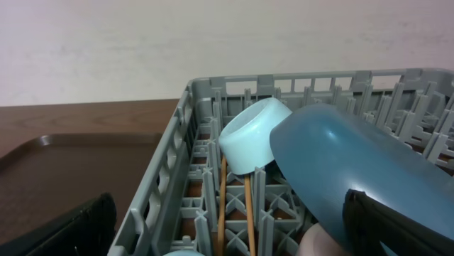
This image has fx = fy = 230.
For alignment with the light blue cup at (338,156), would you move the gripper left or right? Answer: right
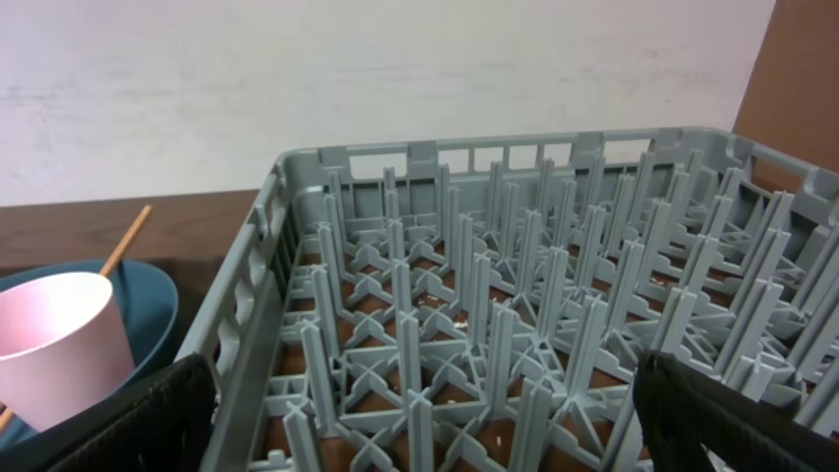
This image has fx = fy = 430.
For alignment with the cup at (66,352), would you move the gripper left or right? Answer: left
